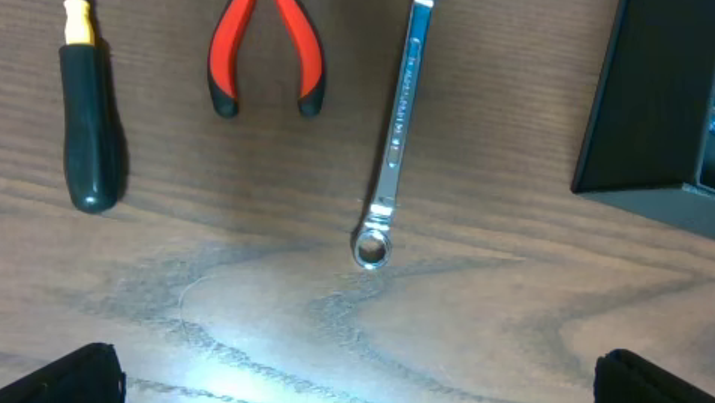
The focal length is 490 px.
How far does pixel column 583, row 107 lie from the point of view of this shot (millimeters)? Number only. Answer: 263
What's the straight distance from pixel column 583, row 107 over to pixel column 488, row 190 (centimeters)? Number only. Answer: 7.1
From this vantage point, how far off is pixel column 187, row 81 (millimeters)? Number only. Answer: 240
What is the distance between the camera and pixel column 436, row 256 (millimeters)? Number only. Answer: 250
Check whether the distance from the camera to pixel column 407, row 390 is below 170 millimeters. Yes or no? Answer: No.
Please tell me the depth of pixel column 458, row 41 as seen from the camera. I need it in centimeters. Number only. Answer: 25.7
